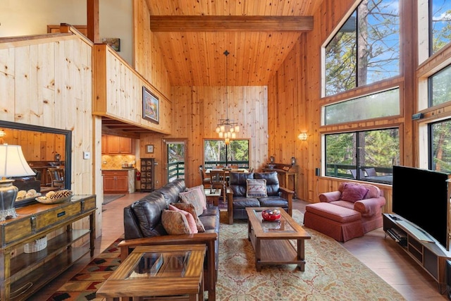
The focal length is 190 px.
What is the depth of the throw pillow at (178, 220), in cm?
204.1
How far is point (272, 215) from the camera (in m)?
2.789
